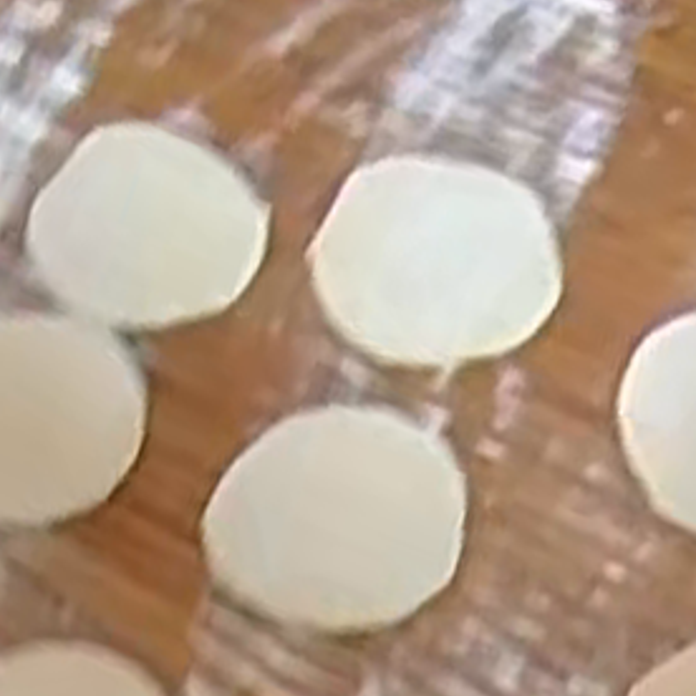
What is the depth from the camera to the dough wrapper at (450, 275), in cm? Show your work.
Opposite edges: (308, 261), (563, 261)
Physical size across the line of sight ≈ 7.4 cm
Size in pixels = 563 - 308 = 255 px
Focal length ≈ 1990 px
Distance = focal length · physical size / size in pixels = 1990 · 7.4 / 255 = 57.7 cm
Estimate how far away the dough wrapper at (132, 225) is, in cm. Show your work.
Opposite edges: (24, 228), (270, 228)
Physical size across the line of sight ≈ 7.1 cm
Size in pixels = 270 - 24 = 246 px
Distance = focal length · physical size / size in pixels = 1990 · 7.1 / 246 = 57.4 cm
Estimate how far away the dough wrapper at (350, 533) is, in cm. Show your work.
Opposite edges: (201, 517), (465, 517)
Physical size across the line of sight ≈ 7.0 cm
Size in pixels = 465 - 201 = 264 px
Distance = focal length · physical size / size in pixels = 1990 · 7.0 / 264 = 52.8 cm
